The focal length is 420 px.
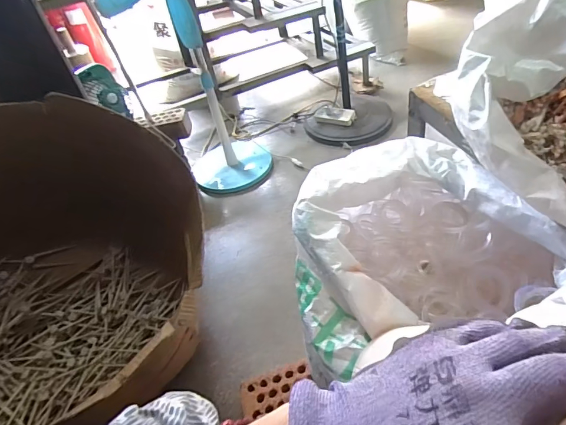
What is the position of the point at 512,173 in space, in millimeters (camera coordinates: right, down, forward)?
(242, -40, 411)

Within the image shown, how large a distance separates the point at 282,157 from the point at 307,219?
1.36 m

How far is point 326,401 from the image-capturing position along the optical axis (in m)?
0.20

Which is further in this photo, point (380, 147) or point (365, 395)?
point (380, 147)

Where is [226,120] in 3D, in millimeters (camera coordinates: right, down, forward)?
(-239, -401, 1811)

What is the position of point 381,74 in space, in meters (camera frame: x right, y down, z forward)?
(0.602, -0.847, 2.424)

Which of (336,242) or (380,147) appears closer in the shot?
(336,242)

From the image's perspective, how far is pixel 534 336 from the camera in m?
0.19

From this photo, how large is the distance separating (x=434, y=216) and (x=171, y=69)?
87.78 inches

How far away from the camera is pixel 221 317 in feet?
4.43

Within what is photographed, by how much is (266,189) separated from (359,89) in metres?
0.92

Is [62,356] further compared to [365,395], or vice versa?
[62,356]

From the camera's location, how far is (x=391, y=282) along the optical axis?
0.56 metres

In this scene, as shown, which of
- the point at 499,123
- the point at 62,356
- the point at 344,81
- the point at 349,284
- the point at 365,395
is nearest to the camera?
the point at 365,395

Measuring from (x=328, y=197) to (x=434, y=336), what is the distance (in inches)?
14.69

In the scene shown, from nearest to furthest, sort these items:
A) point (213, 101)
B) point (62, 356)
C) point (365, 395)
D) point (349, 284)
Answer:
point (365, 395) < point (349, 284) < point (62, 356) < point (213, 101)

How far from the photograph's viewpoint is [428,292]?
1.825ft

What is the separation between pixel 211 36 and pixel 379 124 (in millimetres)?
859

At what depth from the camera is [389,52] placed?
246.4 centimetres

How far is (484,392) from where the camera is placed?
0.16 m

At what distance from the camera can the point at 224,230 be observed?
1576 mm

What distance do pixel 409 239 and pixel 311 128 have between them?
1.48m

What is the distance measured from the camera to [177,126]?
5.775ft
